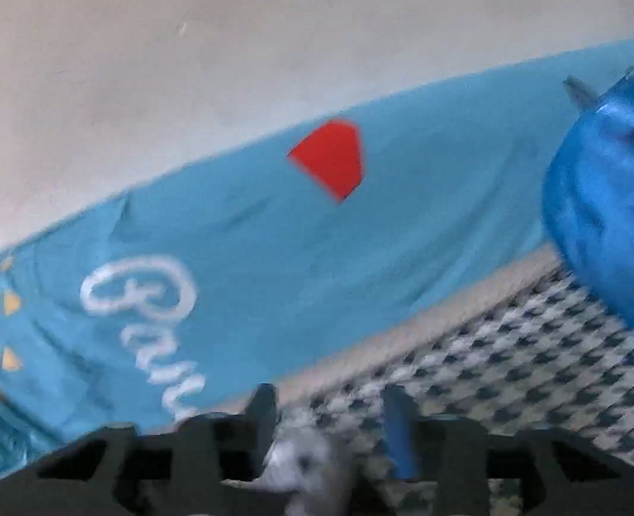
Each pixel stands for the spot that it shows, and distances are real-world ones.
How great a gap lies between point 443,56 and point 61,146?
39.2 cm

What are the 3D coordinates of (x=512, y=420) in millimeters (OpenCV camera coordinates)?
(118, 96, 235)

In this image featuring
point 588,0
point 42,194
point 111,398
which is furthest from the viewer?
point 588,0

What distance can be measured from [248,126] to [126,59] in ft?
0.435

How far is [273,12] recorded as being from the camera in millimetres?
370

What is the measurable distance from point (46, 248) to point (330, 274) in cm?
22.8

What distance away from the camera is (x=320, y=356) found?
33.2 cm

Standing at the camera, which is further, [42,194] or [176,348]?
[42,194]

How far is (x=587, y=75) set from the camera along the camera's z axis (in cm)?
38.8

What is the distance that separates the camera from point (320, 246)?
1.089 feet

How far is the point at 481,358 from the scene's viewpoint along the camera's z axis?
28.9 centimetres

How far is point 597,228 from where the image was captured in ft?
0.848

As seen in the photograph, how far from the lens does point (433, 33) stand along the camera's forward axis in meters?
0.419

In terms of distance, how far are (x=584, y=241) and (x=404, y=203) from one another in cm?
14.3

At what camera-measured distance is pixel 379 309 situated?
0.341 meters

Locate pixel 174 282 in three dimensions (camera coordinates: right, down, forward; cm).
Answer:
(-10.4, 1.7, 31.2)

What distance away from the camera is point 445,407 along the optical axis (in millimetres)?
262

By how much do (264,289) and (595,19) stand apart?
1.921ft

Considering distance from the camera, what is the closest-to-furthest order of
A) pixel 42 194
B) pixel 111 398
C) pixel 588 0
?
pixel 111 398, pixel 42 194, pixel 588 0

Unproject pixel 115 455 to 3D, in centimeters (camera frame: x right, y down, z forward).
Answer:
(-3.9, 3.7, 7.3)

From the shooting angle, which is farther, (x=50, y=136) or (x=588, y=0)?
(x=588, y=0)

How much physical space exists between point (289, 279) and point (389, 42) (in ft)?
0.876
